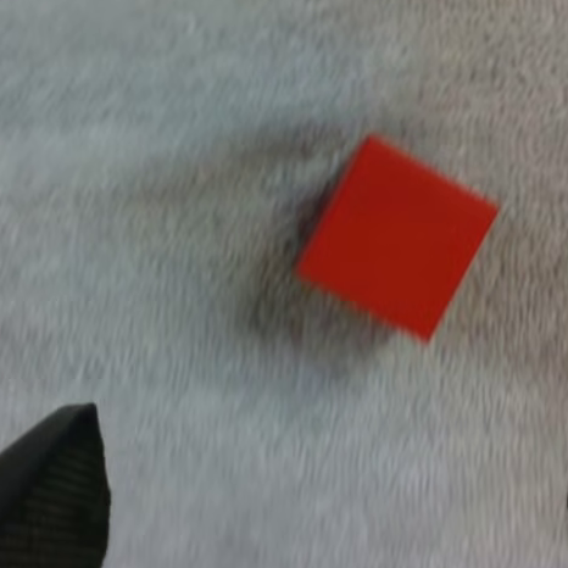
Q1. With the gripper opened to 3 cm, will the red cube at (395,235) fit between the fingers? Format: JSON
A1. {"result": false}

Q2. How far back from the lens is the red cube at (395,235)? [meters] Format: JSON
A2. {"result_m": 0.19}

